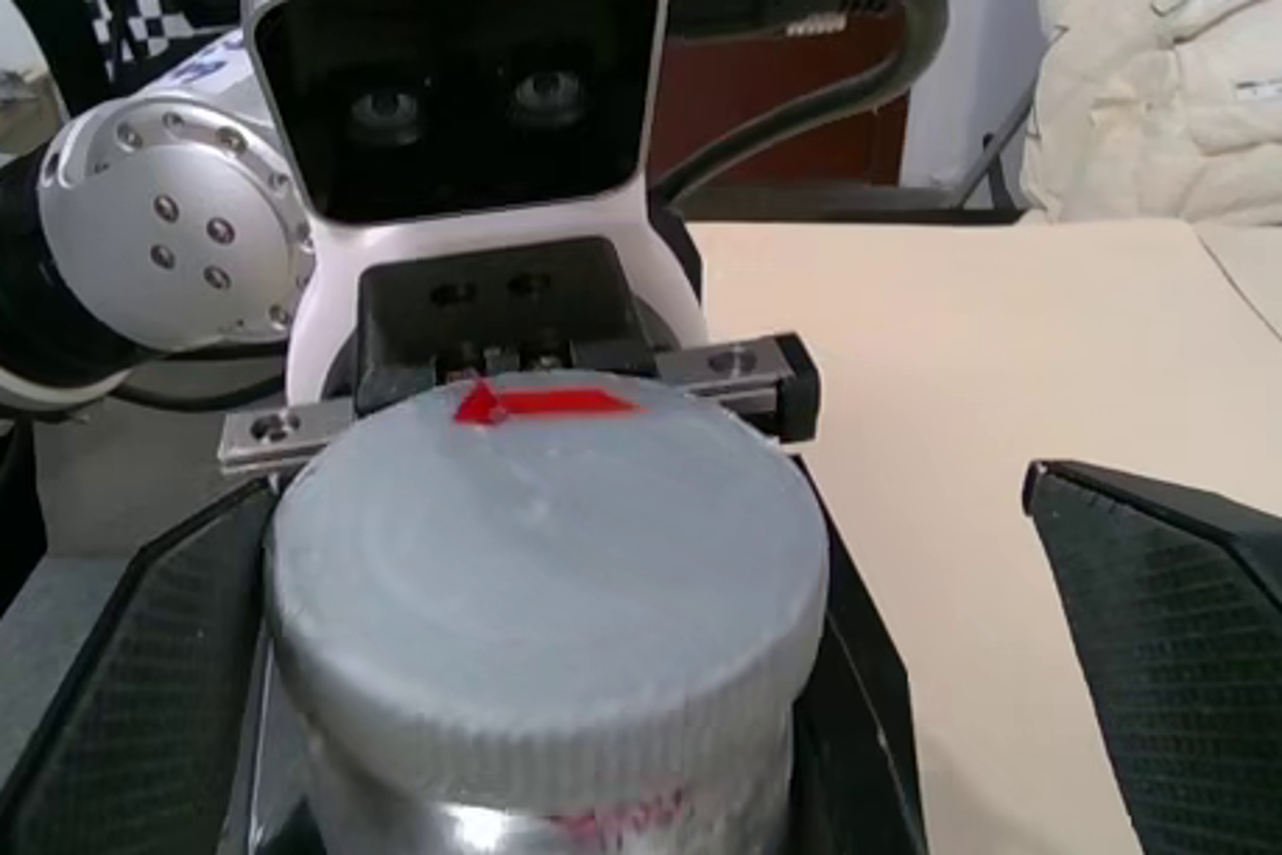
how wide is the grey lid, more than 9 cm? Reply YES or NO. NO.
